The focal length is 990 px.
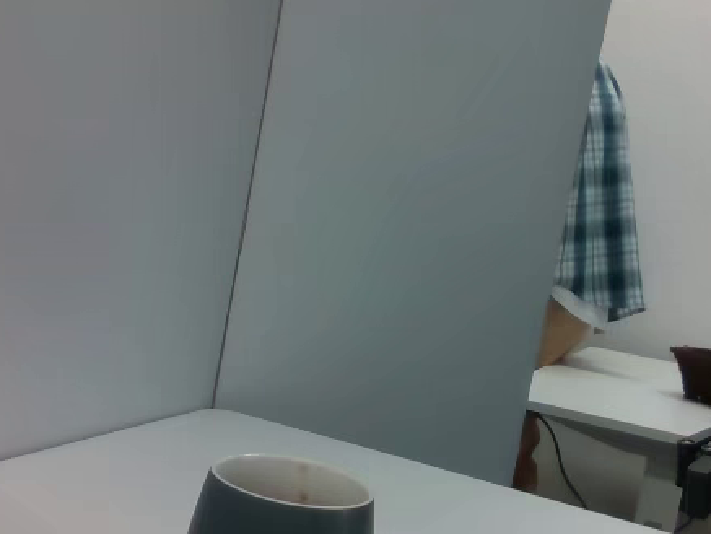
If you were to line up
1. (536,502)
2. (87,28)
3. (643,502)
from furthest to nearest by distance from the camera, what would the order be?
(643,502)
(536,502)
(87,28)

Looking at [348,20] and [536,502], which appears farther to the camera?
[348,20]

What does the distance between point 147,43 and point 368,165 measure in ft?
1.05

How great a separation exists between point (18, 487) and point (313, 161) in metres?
0.47

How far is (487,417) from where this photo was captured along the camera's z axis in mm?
1128

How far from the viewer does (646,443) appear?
1686 mm

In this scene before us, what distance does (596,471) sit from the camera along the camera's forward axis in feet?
6.28

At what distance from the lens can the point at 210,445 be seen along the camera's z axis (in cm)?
84.0

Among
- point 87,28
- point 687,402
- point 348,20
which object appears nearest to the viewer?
point 87,28

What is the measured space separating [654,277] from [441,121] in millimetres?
1573

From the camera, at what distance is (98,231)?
2.463ft

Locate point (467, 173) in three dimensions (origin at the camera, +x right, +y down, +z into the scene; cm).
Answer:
(12.0, -10.0, 107.2)

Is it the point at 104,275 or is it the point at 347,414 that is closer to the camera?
the point at 104,275

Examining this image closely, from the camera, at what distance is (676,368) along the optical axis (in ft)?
8.09

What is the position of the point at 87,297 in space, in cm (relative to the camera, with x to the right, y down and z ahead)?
(-20.6, 2.3, 75.4)

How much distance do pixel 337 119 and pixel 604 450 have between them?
1.12 meters

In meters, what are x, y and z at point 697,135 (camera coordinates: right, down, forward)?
(0.799, -0.306, 2.402)

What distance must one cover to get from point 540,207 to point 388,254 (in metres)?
0.19

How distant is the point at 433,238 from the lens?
1065mm

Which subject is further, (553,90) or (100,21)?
(553,90)

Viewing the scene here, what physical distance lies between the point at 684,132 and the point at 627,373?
0.60 m

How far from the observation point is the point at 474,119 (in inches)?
42.03

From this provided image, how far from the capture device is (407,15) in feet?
3.35
